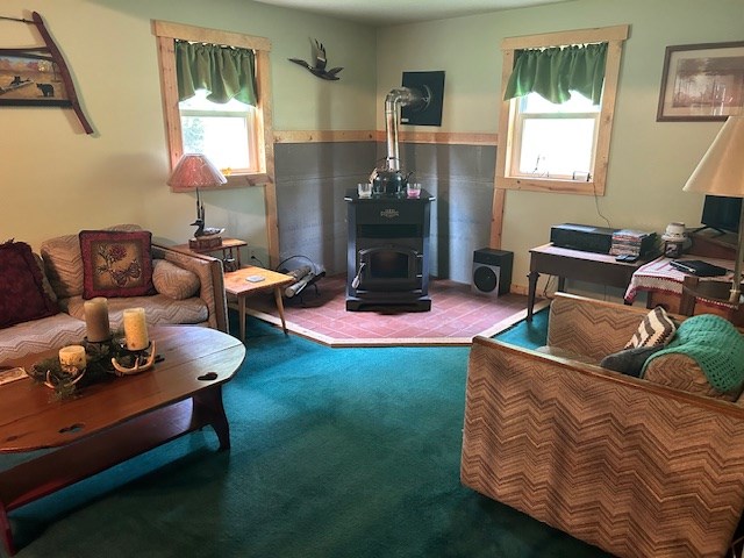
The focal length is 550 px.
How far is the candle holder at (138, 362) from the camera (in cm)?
227.7
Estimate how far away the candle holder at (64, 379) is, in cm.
210.2
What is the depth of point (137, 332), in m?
2.309
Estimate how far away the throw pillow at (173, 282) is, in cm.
341.6
